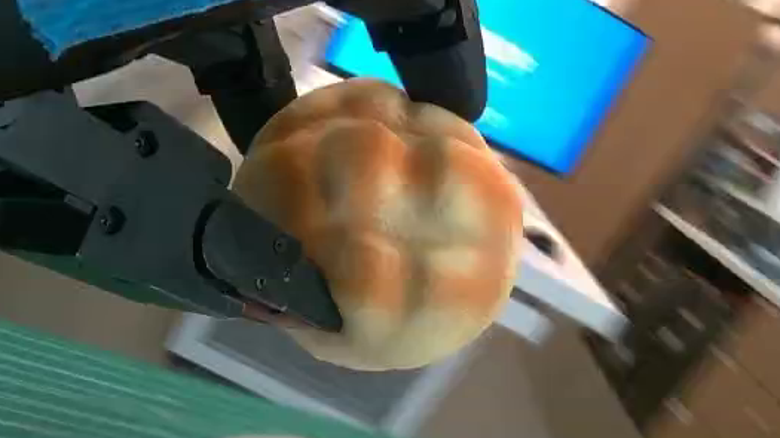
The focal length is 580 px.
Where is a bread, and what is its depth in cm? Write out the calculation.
Position in the image: (394, 195)
Endpoints: (335, 84), (443, 356)
Size in pixels = √((443 - 335)² + (356 - 84)²) = 293 px
Physical size ≈ 7.3 cm
Depth = focal length · physical size / size in pixels = 580 · 7.3 / 293 = 14.5 cm
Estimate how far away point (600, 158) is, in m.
3.108
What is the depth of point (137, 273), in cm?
8.1
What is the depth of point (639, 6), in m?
3.026
